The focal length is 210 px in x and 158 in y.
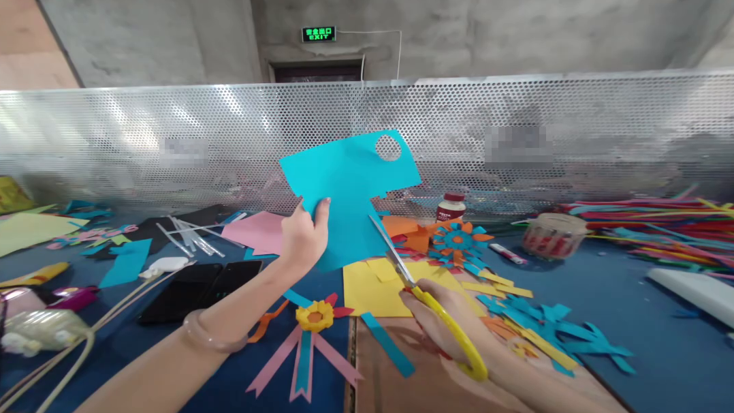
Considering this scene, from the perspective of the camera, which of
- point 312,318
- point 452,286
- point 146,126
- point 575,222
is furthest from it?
point 146,126

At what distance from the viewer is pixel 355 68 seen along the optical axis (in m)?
2.165

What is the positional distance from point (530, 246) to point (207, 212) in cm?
91.2

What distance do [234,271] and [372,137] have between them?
0.404 metres

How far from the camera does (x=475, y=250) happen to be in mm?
499

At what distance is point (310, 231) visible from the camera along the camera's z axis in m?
0.253

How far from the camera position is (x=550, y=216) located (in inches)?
21.08

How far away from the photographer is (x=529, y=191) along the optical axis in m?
0.861

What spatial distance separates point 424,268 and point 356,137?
36.3 centimetres

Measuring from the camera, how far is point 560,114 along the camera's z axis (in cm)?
59.8

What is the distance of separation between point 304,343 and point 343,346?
0.049 metres

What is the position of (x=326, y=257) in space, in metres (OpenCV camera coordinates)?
(-0.053, 0.087, 0.275)

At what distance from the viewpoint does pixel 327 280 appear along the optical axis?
1.268 feet

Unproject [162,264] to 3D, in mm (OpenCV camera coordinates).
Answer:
(-399, 152, 366)

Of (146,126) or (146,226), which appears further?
(146,126)

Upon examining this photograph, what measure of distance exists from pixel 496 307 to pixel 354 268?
23.8 centimetres

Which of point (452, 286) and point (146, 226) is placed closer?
point (452, 286)

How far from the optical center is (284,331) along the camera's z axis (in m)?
0.288

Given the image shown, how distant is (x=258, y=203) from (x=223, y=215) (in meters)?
0.130

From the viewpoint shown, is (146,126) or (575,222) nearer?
(575,222)

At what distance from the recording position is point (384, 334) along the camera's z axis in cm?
30.1

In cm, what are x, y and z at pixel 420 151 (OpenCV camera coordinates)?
(14.6, -20.5, 62.7)

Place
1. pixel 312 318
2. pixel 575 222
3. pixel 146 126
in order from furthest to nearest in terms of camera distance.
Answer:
pixel 146 126 → pixel 575 222 → pixel 312 318
